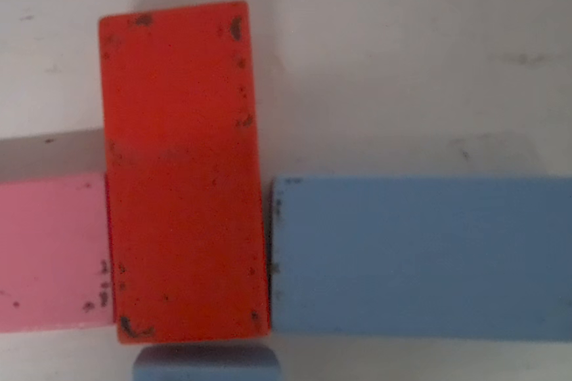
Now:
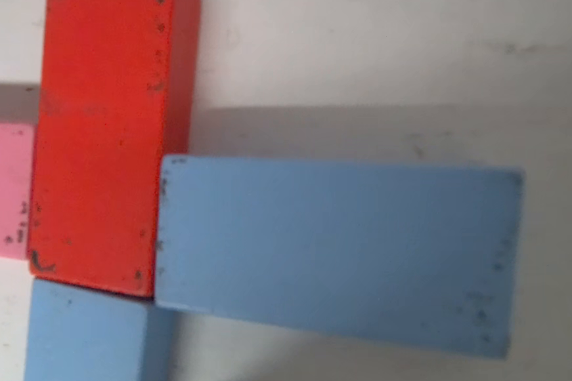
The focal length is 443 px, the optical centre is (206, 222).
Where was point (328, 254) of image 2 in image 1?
[437, 254]
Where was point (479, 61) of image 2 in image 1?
[503, 72]
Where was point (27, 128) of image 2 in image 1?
[96, 179]
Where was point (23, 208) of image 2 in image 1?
[104, 268]
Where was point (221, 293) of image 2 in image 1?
[340, 313]
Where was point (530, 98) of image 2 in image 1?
[545, 98]
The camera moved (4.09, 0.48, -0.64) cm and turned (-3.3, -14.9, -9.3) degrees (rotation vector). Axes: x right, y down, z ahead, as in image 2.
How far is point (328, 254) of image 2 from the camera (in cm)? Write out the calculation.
Same point in image 1: (437, 254)
Lens distortion: small
With the camera's turn undone = (437, 254) rotated by (3.3, 14.9, 9.3) degrees = (600, 287)
Parallax in x = 600 − 328 = 272 px
Pixels from centre = 600 − 206 = 394 px
Depth = (focal length × move right − pixels from centre × move ahead) / parallax = (443 × 4.09 − 394 × (-0.64)) / 272 = (1811.87 − (-252.16)) / 272 = 2064.03 / 272 = 7.6 cm
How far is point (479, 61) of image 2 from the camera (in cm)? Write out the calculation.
Same point in image 1: (503, 72)
Lens distortion: small, but non-square pixels can throw off triangulation
Depth ≈ 8.0 cm
